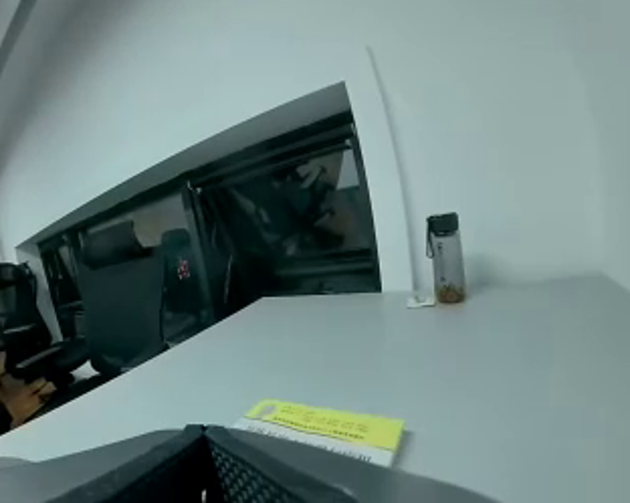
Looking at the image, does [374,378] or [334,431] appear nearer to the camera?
[334,431]

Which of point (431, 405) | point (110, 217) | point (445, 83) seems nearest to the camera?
point (431, 405)

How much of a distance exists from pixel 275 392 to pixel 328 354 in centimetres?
14.2

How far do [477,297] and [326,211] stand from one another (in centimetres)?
75.2

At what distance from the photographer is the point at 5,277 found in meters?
1.50

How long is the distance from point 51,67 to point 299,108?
1.93m

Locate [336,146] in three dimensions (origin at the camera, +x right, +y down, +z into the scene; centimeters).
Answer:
(9.2, -40.1, 119.9)

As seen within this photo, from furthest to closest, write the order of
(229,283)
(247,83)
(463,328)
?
1. (229,283)
2. (247,83)
3. (463,328)

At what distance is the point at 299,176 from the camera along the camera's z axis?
134.7cm

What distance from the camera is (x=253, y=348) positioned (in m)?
0.61

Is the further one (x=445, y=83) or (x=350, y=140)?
(x=350, y=140)

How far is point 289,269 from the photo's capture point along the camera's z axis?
1.47 m

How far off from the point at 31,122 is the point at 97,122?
115.7 centimetres

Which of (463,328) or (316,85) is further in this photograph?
(316,85)

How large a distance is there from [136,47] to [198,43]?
16.27 inches

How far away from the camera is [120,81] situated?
1.19 meters

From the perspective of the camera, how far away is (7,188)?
2081 mm

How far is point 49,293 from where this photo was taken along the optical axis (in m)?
2.54

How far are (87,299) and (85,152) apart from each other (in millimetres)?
895

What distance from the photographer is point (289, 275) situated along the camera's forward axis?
1.48m

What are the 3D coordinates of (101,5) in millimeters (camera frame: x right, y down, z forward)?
(-1019, -1416, 1160)

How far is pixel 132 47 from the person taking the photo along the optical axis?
1.13 meters

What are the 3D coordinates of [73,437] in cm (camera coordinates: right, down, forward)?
(-33.0, 27.7, 30.0)
